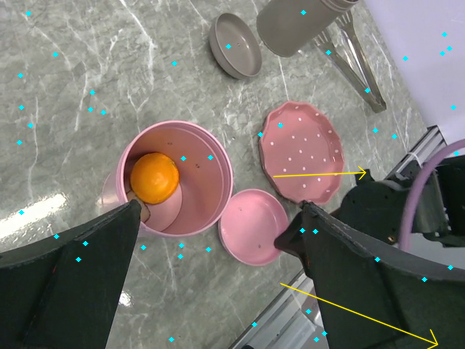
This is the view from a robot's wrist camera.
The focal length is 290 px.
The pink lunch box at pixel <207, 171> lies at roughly 12.2 inches from the camera.
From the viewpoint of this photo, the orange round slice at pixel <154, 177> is 13.3 inches away.
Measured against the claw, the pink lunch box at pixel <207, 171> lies left.
